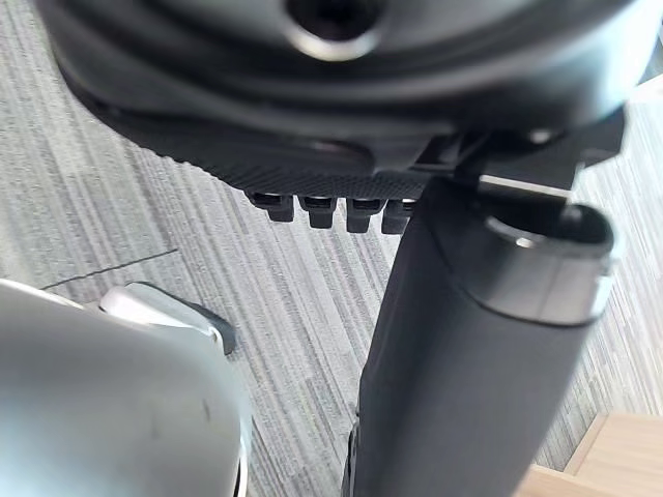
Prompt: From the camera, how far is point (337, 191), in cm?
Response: Approx. 7.9 centimeters

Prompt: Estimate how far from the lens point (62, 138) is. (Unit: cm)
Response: Approx. 48.4 centimeters

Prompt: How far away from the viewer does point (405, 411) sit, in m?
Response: Approx. 0.056 meters

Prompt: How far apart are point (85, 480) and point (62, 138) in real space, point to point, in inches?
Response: Approx. 22.8 inches

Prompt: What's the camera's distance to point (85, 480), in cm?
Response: Approx. 11.3 centimeters

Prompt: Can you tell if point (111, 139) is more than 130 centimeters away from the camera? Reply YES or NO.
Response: NO

